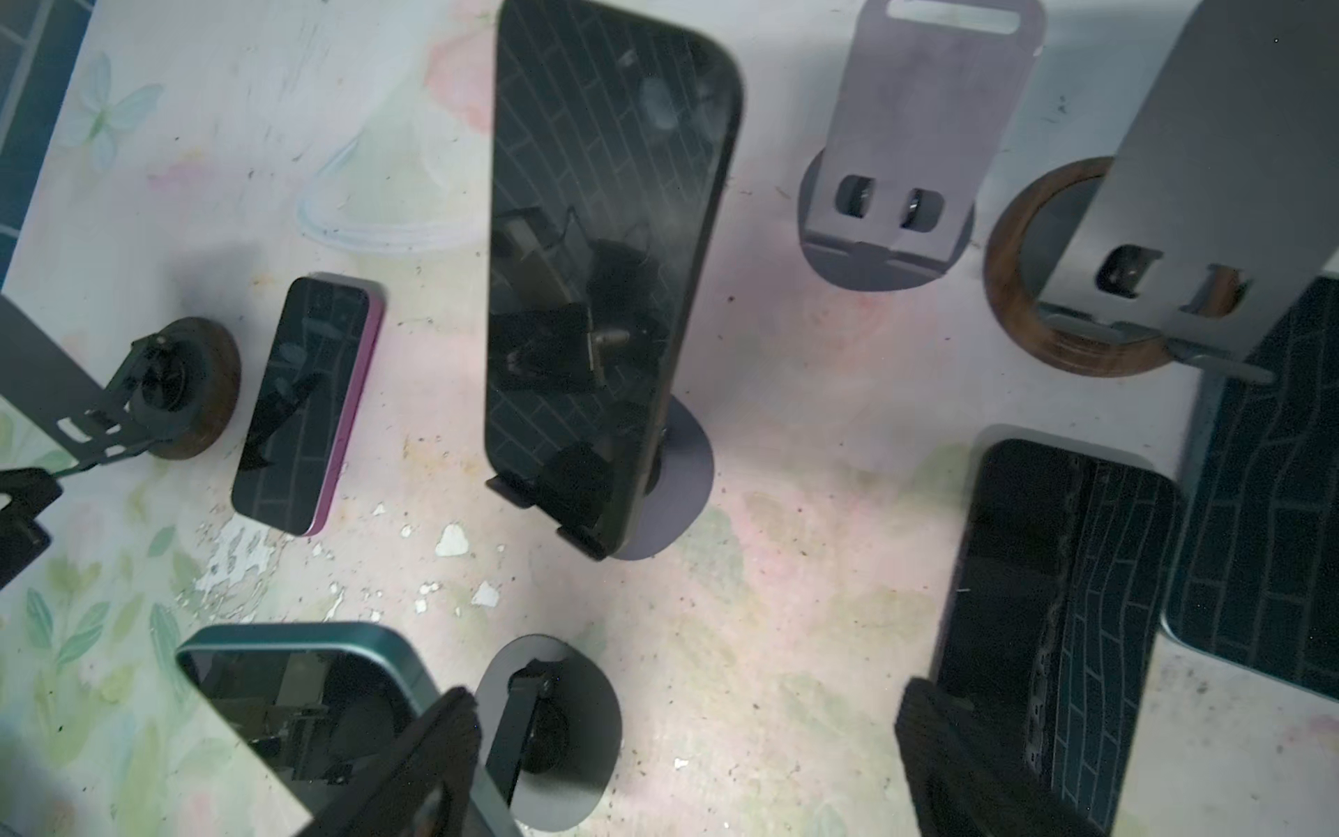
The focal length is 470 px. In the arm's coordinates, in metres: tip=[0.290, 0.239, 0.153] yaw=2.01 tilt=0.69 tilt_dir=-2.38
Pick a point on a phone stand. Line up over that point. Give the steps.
Phone stand: pixel (551, 719)
Going straight down, the gripper lands at: (749, 600)
Offset right in the image ≈ -0.100 m
Offset up in the image ≈ -0.056 m
Image right, in the arm's axes = (cos(yaw), sin(yaw)) = (cos(2.01), sin(2.01)) = (-0.425, 0.905)
Image up, in the arm's axes = (-sin(yaw), cos(yaw)) = (-0.905, -0.425)
Move = offset right × image right + offset up × image up = -0.100 × (-0.425, 0.905) + (-0.056) × (-0.905, -0.425) = (0.093, -0.067) m
Target = tip + move = (0.290, 0.239) + (0.093, -0.067) = (0.383, 0.172) m
Distance to move = √(0.093² + (-0.067)²) = 0.115 m
Lined up already (within 0.02 m)? 0.115 ≥ 0.02, so no
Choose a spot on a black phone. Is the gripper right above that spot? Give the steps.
Black phone: pixel (621, 94)
Going straight down, the gripper lands at: (749, 600)
Offset right in the image ≈ -0.010 m
Offset up in the image ≈ 0.126 m
Image right, in the arm's axes = (cos(yaw), sin(yaw)) = (cos(2.01), sin(2.01)) = (-0.425, 0.905)
Image up, in the arm's axes = (-sin(yaw), cos(yaw)) = (-0.905, -0.425)
Move = offset right × image right + offset up × image up = -0.010 × (-0.425, 0.905) + 0.126 × (-0.905, -0.425) = (-0.110, -0.063) m
Target = tip + move = (0.290, 0.239) + (-0.110, -0.063) = (0.180, 0.176) m
Distance to move = √((-0.110)² + (-0.063)²) = 0.127 m
Lined up (within 0.02 m)? 0.127 ≥ 0.02, so no
